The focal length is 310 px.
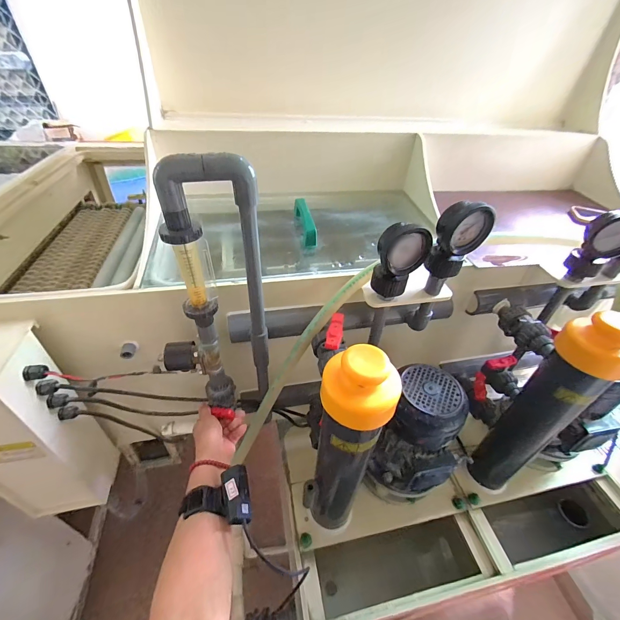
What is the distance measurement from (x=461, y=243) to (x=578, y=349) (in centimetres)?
25.2

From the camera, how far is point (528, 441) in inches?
25.70

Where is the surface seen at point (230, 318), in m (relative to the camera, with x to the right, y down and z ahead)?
(-0.146, 0.016, 0.566)

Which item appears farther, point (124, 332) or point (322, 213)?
point (322, 213)

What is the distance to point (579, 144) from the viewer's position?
875 millimetres

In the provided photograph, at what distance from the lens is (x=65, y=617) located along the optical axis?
0.879 m

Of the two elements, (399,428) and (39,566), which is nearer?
(399,428)

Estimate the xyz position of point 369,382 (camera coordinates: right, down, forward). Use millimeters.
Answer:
(71, 86, 366)

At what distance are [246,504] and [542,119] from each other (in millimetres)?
1432

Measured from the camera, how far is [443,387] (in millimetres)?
595

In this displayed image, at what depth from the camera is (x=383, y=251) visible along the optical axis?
1.485 ft

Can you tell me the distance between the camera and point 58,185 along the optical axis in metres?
1.036

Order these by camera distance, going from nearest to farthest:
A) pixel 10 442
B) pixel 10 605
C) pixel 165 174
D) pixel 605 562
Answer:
1. pixel 165 174
2. pixel 10 442
3. pixel 10 605
4. pixel 605 562

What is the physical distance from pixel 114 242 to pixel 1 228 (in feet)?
0.916

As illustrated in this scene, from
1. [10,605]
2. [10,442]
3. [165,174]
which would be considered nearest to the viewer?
[165,174]

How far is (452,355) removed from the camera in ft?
2.687

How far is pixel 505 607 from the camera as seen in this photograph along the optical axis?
1070mm

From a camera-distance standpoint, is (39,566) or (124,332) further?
(39,566)

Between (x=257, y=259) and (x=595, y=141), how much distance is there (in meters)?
1.048

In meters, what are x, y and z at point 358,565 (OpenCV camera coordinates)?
(0.126, 0.662, 0.799)

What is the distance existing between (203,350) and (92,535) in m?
1.060

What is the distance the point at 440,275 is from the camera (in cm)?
51.0

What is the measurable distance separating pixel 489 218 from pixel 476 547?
26.97 inches
